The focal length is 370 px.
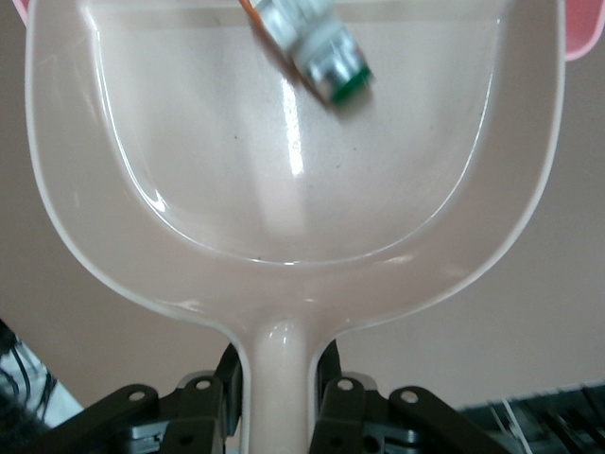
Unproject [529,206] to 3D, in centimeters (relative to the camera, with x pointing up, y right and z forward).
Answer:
(1.0, 9.3, 15.1)

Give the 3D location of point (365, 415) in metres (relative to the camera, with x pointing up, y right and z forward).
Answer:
(-0.053, 0.017, 0.106)

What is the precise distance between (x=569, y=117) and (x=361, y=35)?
0.876 ft

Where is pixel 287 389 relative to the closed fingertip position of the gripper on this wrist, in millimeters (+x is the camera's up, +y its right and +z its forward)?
(6, 4, -35)

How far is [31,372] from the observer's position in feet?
1.572

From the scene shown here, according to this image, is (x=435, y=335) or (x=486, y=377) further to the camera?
(x=486, y=377)

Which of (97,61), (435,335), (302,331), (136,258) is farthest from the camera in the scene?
(435,335)

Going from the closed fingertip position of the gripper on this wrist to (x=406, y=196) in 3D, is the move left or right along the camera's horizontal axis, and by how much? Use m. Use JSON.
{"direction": "right", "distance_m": 0.065}

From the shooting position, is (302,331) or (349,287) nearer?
(302,331)

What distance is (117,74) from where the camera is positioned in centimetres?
19.6

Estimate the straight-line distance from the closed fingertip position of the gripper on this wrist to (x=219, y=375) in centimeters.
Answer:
4.5

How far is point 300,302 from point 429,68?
0.141 metres

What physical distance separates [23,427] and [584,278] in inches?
31.45

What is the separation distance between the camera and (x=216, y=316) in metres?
0.147

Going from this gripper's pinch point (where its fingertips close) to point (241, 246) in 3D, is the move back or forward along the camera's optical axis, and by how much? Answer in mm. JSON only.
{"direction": "forward", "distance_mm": 34}

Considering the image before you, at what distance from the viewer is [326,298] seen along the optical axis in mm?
168

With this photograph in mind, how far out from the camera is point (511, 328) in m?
0.502

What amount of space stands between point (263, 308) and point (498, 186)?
4.81 inches

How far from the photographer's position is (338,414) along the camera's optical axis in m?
0.096

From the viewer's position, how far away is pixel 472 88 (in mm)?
191

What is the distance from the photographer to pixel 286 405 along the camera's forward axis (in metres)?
0.127

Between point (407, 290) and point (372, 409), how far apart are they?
59 mm

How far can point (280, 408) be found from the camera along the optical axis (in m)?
0.127

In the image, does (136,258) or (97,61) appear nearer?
(136,258)

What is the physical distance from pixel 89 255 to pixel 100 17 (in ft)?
0.432

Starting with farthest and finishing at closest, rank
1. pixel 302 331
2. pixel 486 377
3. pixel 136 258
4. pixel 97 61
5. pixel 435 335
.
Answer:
pixel 486 377, pixel 435 335, pixel 97 61, pixel 136 258, pixel 302 331

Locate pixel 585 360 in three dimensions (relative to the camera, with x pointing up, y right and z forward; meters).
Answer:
(-0.198, 0.428, 0.555)
